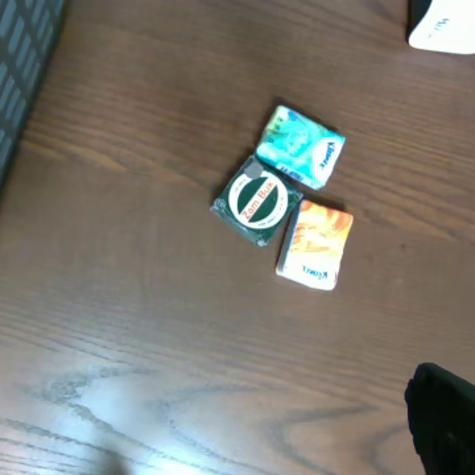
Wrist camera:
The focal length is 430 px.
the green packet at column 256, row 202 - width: 0.06 m.
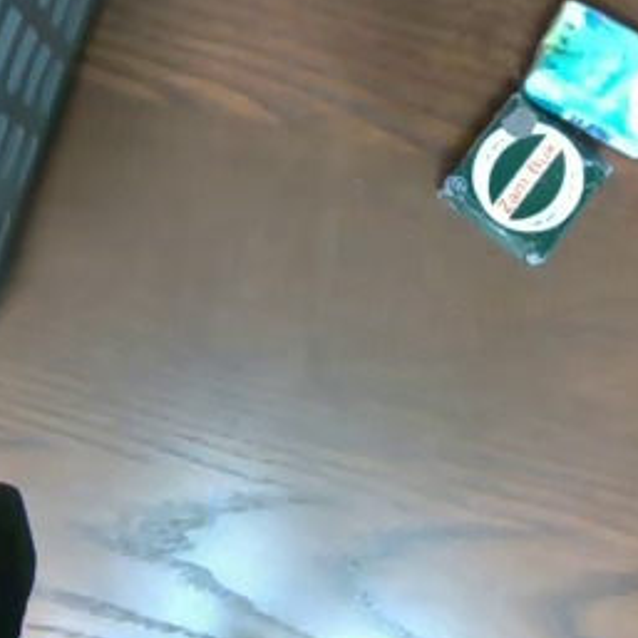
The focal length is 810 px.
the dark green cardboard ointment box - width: 0.06 m.
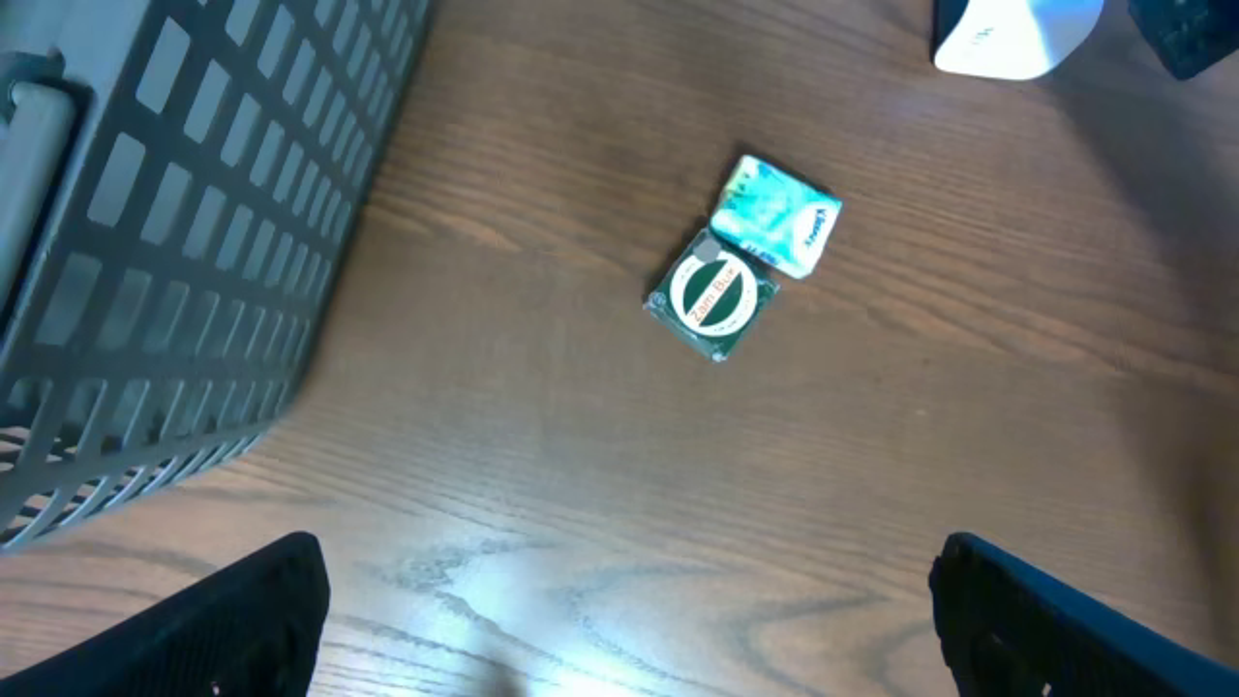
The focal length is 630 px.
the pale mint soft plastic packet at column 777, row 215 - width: 0.07 m.
